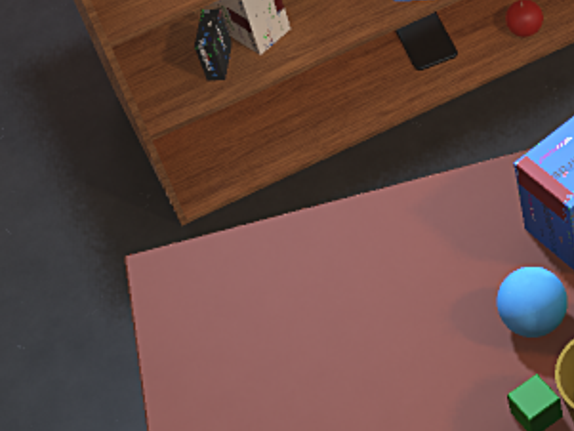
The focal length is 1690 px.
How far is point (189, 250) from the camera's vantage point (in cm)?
148.7

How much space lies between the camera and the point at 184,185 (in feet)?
8.72

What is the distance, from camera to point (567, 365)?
1.25m

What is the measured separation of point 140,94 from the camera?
251.5 cm

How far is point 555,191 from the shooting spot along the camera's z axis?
132.6 cm
